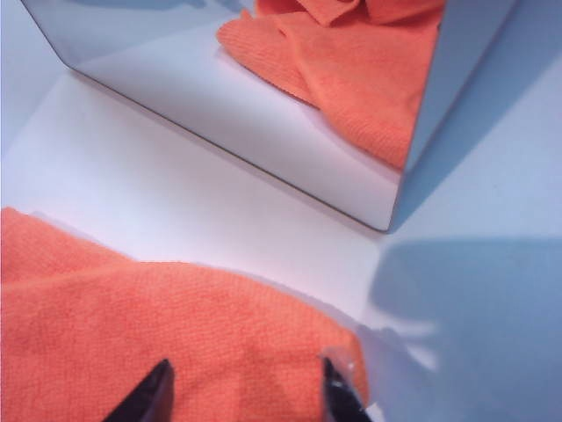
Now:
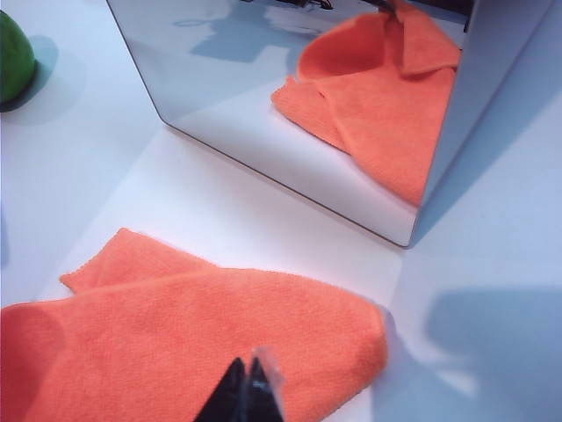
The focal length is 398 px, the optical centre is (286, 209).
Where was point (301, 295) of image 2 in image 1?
[242, 303]
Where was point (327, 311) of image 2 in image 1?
[276, 327]
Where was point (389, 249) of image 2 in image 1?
[364, 235]
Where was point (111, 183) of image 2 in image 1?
[0, 148]
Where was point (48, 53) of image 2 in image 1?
out of view
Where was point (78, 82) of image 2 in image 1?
out of view
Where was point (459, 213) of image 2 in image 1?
[458, 185]
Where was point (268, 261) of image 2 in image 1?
[202, 252]
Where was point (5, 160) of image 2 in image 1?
out of view
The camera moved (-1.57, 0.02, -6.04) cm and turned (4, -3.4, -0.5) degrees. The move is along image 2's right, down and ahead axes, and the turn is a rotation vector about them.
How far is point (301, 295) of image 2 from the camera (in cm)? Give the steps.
Same point in image 1: (242, 303)
Lens distortion: small
With the camera's turn undone = (242, 303) rotated by (-4, 3.4, 0.5) degrees = (264, 332)
Shift in x = 264 − 301 = -37 px
Pixels from centre = 264 − 286 = -22 px
Depth = (focal length × move right − pixels from centre × move ahead) ÷ shift = (398 × (-1.57) − (-22) × (-6.04)) ÷ (-37) = (-624.86 − 132.88) ÷ (-37) = -757.74 ÷ (-37) = 20.5 cm
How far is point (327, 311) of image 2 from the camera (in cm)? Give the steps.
Same point in image 1: (276, 327)
Lens distortion: small
With the camera's turn undone = (276, 327) rotated by (-4, 3.4, 0.5) degrees = (298, 358)
Shift in y = 358 − 311 = 47 px
Pixels from centre = 358 − 209 = 149 px
Depth = (focal length × move down − pixels from centre × move ahead) ÷ shift = (398 × 0.02 − 149 × (-6.04)) ÷ 47 = (7.96 − (-899.96)) ÷ 47 = 907.92 ÷ 47 = 19.3 cm
